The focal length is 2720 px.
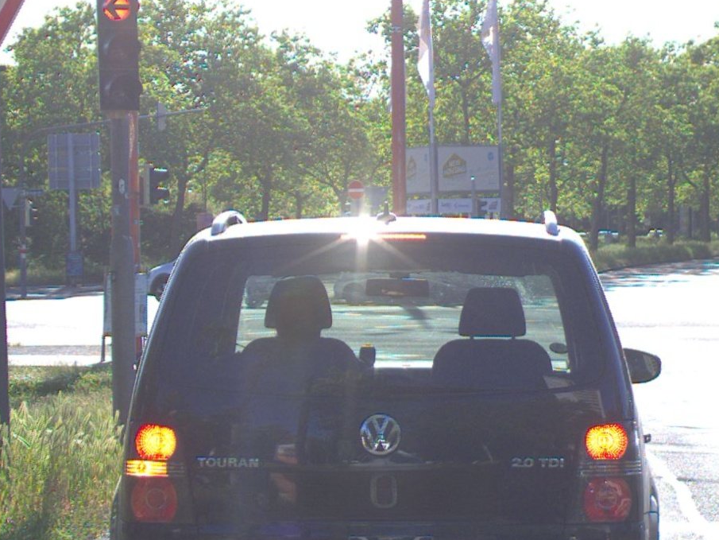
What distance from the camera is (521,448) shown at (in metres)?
7.93

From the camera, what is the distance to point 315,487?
7.70 meters

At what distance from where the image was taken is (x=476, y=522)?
317 inches

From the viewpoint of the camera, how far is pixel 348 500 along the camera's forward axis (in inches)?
318

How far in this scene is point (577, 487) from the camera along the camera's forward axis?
8008 mm

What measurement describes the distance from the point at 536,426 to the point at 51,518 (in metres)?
5.76

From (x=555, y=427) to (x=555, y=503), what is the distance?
8.7 inches

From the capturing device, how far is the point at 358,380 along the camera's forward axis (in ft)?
32.0

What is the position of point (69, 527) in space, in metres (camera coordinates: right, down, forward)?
(-1.40, 1.23, 13.22)

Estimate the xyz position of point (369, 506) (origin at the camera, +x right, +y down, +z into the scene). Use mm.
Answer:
(30, 689, 8004)

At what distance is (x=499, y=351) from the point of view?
26.4ft

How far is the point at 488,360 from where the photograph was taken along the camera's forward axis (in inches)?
378

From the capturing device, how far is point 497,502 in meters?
7.95

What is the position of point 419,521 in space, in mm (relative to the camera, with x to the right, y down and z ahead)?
(177, 736, 8040)
